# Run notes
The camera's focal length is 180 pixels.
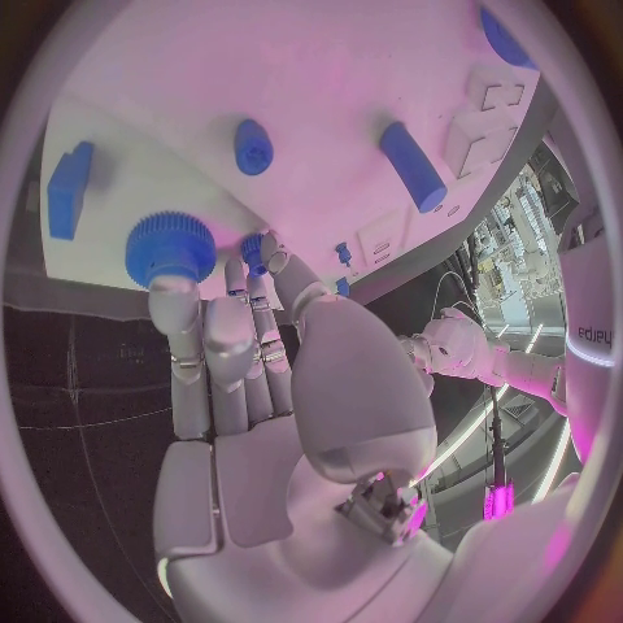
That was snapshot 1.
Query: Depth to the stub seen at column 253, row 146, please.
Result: about 46 millimetres
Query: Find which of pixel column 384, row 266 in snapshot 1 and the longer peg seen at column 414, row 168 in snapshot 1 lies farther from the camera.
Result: pixel column 384, row 266 in snapshot 1
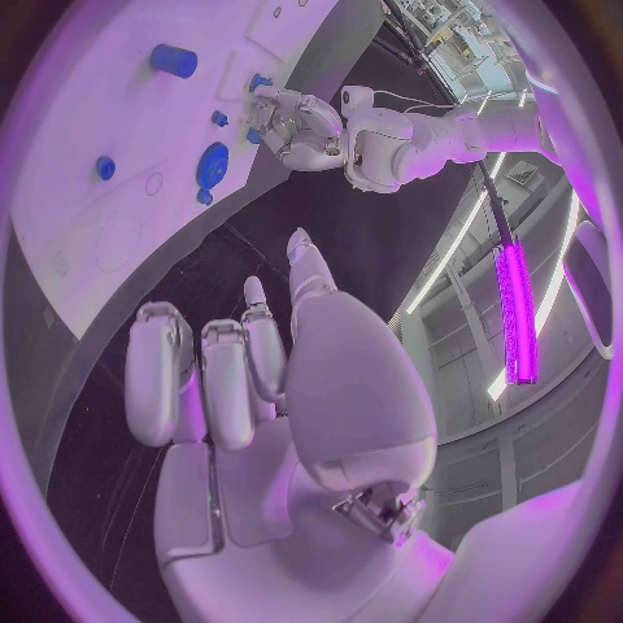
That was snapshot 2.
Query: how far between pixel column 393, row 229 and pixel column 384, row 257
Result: about 170 millimetres
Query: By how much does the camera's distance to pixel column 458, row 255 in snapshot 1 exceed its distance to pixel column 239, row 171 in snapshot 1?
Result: about 550 millimetres
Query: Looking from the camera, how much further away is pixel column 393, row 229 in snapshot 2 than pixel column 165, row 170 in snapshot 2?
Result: about 891 millimetres
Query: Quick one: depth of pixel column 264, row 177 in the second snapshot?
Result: about 469 millimetres
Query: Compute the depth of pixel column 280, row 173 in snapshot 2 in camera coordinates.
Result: about 602 millimetres
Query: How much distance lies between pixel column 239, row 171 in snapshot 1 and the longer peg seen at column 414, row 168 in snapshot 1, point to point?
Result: about 81 millimetres
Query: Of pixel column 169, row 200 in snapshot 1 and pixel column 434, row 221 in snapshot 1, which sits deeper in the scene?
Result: pixel column 434, row 221 in snapshot 1
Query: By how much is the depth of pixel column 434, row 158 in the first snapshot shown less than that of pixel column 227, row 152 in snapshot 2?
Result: 113 millimetres
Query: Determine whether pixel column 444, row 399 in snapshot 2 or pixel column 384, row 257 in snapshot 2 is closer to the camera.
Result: pixel column 384, row 257 in snapshot 2
